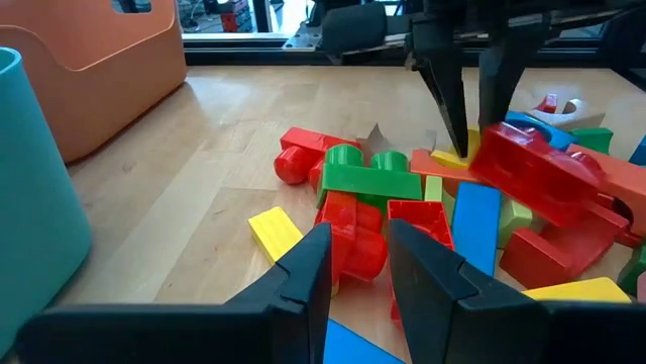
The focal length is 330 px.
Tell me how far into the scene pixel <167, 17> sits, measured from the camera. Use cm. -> Depth: 40.8 cm.
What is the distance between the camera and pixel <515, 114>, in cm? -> I'd say 27.0 cm.
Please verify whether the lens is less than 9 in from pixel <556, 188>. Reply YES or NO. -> YES
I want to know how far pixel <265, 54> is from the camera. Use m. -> Roughly 0.478 m.
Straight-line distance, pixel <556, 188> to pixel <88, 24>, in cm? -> I'd say 56.7 cm.
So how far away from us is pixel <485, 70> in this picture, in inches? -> It's about 8.4 in away.
